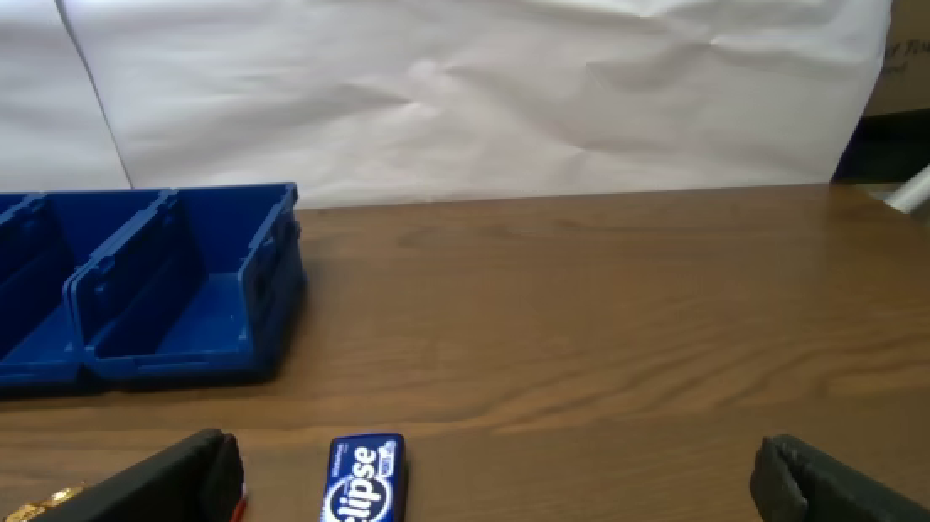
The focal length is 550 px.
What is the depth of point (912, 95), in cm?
72.8
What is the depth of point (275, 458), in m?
0.31
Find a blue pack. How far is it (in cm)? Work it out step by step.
Location: (361, 521)
Edges: (324, 496), (403, 501)
Span in pixels = √((403 - 324)² + (501 - 496)²) = 79 px
True span ≈ 3.8 cm
Depth = focal length × true span / span in pixels = 550 × 3.8 / 79 = 26.5 cm
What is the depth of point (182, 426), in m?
0.33
